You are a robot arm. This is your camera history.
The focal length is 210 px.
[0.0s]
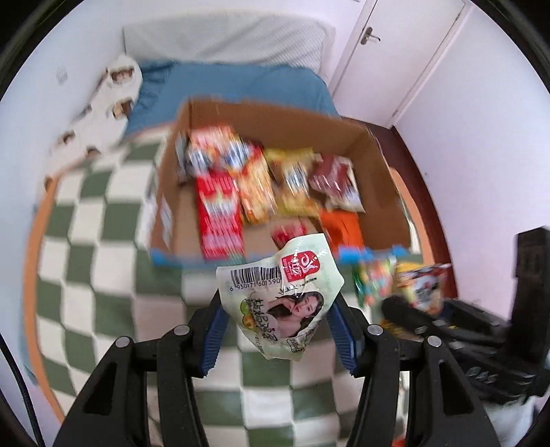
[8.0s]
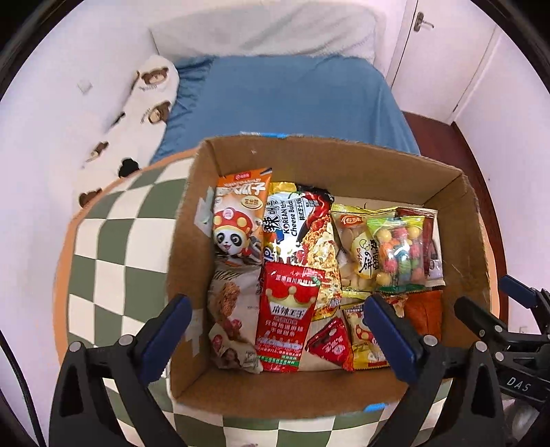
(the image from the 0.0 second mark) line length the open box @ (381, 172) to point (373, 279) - 19.8 cm
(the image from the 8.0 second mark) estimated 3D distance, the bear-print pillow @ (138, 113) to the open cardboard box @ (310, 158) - 108.9 cm
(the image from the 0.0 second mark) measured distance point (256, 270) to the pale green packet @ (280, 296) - 1.7 cm
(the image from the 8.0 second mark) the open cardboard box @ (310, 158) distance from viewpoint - 21.8 cm
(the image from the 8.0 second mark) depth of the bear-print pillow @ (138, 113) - 78.1 cm
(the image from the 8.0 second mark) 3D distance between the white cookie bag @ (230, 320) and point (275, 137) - 18.1 cm
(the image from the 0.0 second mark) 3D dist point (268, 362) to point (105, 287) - 27.6 cm
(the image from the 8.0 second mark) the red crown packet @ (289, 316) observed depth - 20.8 cm
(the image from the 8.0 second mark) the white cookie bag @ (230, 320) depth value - 18.5 cm
